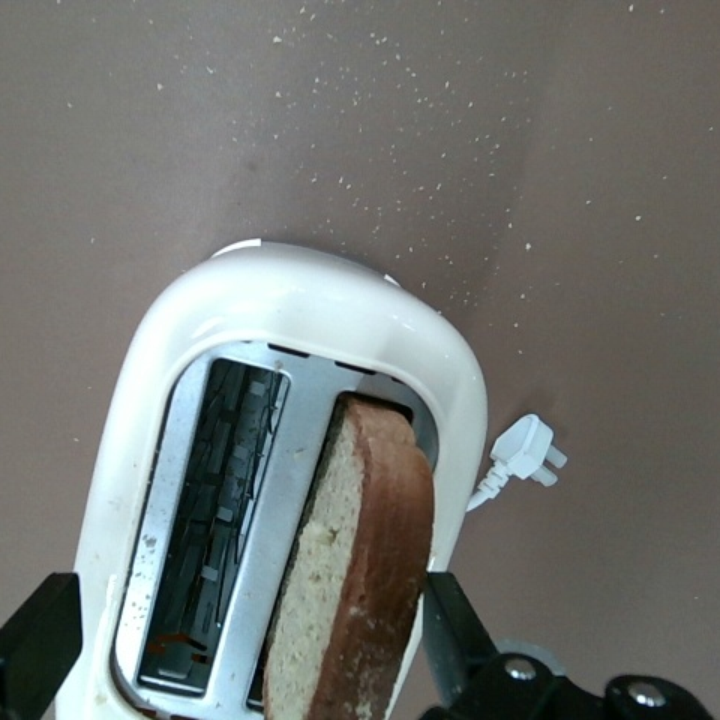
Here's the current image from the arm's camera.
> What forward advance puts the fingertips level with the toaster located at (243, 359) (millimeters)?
23
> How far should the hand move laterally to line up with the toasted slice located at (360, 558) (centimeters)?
2.7 right
